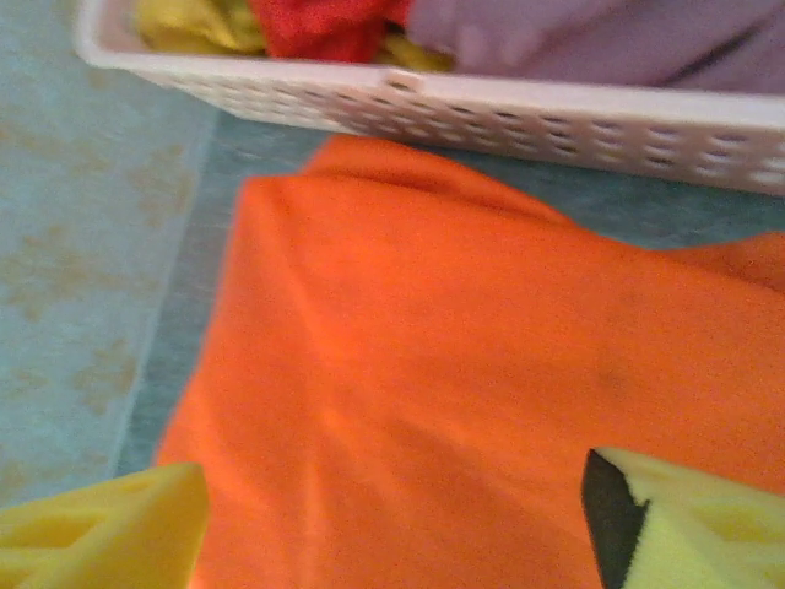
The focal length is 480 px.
**lateral offset of the basket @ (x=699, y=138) from the gripper fingers? (Unit: centimetres) Answer in a sentence.**
The left/right displacement of the basket relative to the tool tip is 7.9 cm right.

**I'd like the distance from the camera to the orange cloth @ (x=426, y=344). (Unit: centimetres) Answer in a sentence.**
From the lens, the orange cloth @ (x=426, y=344) is about 14.4 cm away.

**Tool tip moves 10 cm along its heading. Still short of the basket afterwards? Write 1 for yes and 0 for no.**
0

